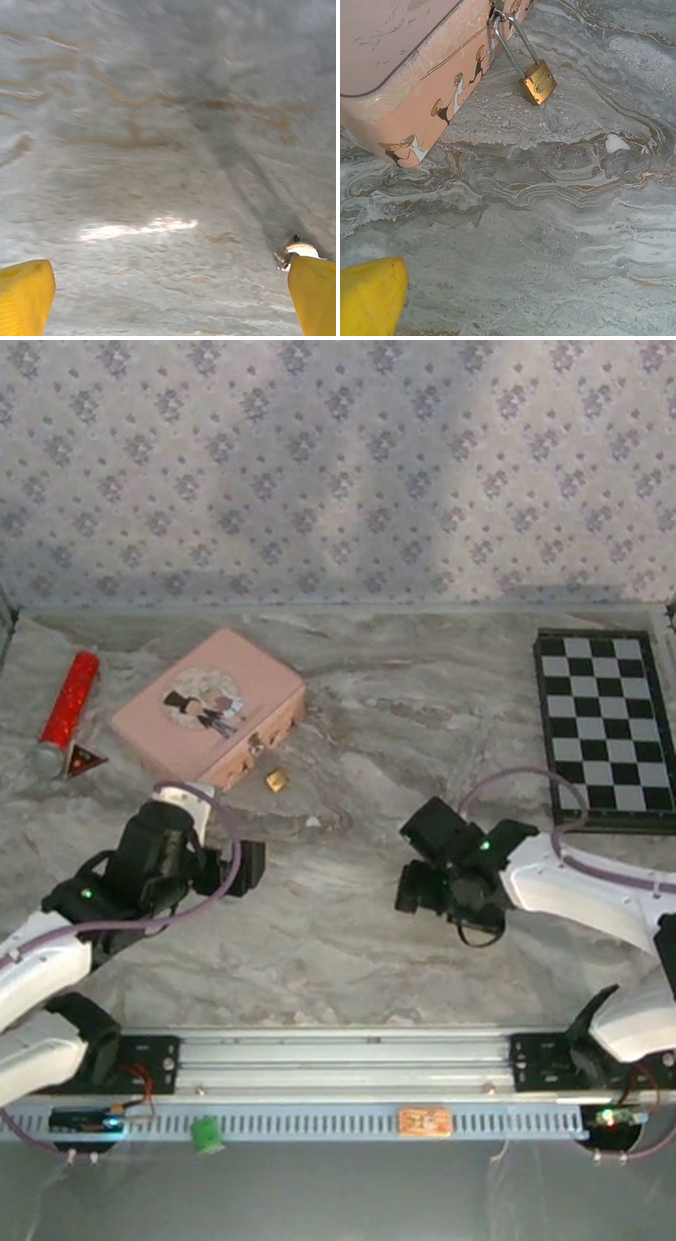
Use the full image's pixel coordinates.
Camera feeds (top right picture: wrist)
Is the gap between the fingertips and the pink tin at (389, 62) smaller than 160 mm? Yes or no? Yes.
